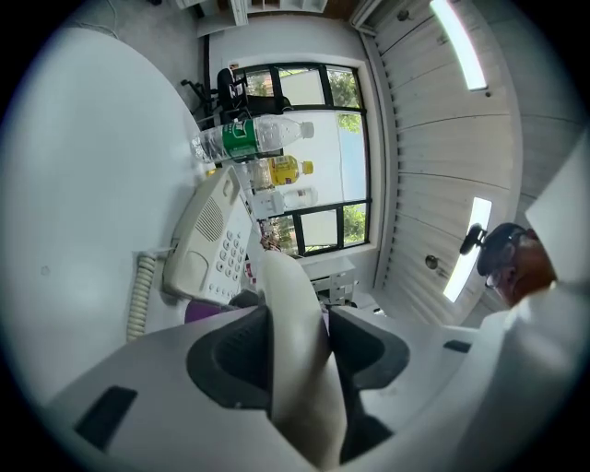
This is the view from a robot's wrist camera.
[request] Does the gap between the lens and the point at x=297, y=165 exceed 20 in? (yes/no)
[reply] No
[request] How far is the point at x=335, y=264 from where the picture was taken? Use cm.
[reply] 242.5 cm
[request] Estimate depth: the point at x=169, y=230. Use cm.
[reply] 14.0 cm
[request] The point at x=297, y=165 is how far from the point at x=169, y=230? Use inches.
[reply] 10.4 in
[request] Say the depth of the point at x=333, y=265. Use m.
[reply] 2.401 m
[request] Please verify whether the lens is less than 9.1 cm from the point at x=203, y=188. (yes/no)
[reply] No
